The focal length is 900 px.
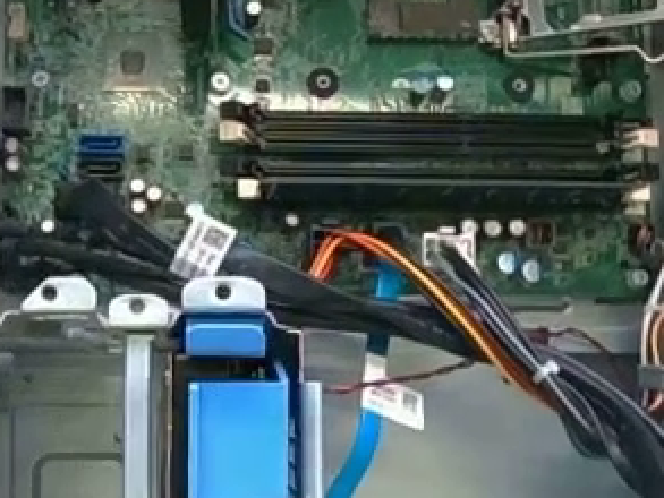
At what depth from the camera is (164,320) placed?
0.601 feet

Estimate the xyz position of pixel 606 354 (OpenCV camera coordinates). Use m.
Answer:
(0.104, 0.041, 0.354)

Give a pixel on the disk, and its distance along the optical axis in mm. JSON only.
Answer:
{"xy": [234, 428], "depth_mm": 184}

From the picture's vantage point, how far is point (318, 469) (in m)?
0.196

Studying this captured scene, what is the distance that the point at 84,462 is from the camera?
324 mm

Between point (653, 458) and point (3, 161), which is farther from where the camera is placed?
point (3, 161)

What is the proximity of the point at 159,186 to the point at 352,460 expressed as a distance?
124 millimetres

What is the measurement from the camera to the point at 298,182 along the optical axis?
311 mm

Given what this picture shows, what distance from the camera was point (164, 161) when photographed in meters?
0.330

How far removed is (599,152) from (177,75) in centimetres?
15.9

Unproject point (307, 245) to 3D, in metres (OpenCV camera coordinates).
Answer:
(-0.010, -0.001, 0.329)

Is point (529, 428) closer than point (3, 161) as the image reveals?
No

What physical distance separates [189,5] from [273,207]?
78 millimetres

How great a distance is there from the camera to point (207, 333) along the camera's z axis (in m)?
0.182

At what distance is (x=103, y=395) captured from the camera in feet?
1.075

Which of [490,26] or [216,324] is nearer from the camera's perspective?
[216,324]

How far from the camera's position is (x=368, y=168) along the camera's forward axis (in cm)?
33.3

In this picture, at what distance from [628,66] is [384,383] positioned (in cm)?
16.8
